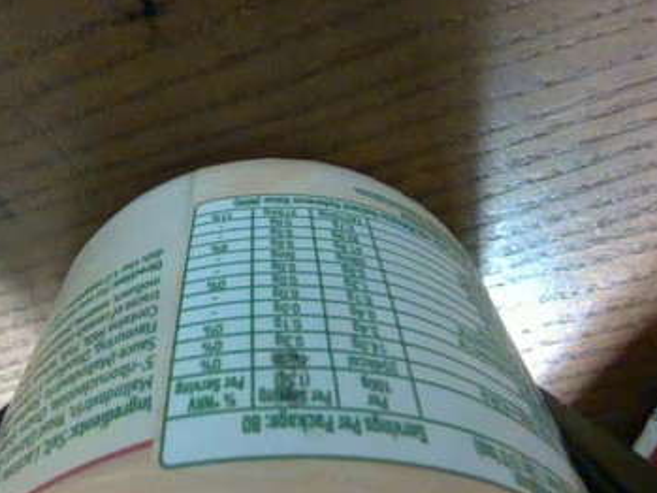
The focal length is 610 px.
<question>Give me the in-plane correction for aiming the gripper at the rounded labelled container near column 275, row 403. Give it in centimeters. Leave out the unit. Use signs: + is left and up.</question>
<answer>[0, 4]</answer>
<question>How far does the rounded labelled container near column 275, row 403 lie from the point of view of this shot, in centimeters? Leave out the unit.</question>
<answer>5</answer>
